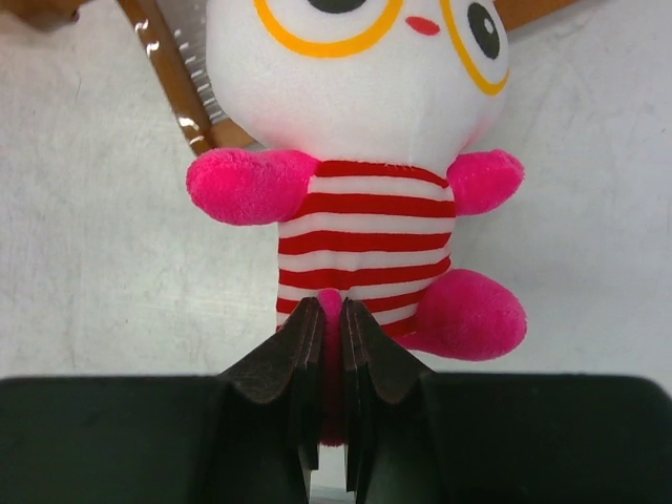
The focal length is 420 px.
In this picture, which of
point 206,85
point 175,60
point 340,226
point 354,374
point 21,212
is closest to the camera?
point 354,374

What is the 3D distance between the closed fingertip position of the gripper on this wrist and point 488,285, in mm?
60

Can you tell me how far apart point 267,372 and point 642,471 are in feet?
0.207

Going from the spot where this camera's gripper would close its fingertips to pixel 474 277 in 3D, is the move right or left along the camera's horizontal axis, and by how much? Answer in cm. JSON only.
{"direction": "right", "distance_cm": 5.6}

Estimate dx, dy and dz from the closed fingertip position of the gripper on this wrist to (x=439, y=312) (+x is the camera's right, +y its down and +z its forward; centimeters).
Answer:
(4.2, 0.4, 0.3)

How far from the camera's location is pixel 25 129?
293 millimetres

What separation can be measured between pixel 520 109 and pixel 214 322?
268 mm

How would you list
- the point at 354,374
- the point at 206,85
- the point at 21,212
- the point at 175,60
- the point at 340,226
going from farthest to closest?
the point at 21,212
the point at 206,85
the point at 175,60
the point at 340,226
the point at 354,374

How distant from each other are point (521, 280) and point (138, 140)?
11.63 inches

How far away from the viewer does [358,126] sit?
134mm

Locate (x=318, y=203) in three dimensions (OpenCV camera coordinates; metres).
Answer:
(-0.005, -0.016, 0.138)

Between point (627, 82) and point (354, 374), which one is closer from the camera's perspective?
point (354, 374)

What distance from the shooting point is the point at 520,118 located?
11.32 inches

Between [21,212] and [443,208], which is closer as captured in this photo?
[443,208]

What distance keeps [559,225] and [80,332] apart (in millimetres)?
365

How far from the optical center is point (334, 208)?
137 millimetres

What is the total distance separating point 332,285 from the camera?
0.456ft

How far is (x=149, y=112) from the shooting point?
29.0cm

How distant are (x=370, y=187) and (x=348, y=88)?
0.032 metres

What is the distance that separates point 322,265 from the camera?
13.9 cm

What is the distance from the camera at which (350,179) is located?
13.7 cm

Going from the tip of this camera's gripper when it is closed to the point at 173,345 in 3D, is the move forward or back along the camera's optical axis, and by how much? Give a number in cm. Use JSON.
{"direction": "forward", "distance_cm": 16.3}

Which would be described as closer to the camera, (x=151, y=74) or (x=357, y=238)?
(x=357, y=238)

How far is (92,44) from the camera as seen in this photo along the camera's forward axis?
28.5cm

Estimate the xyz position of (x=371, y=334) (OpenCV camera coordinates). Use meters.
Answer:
(0.009, 0.021, 0.104)

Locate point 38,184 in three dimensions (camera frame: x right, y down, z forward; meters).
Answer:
(-0.215, -0.048, 0.298)

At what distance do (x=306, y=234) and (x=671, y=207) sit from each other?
0.296 metres
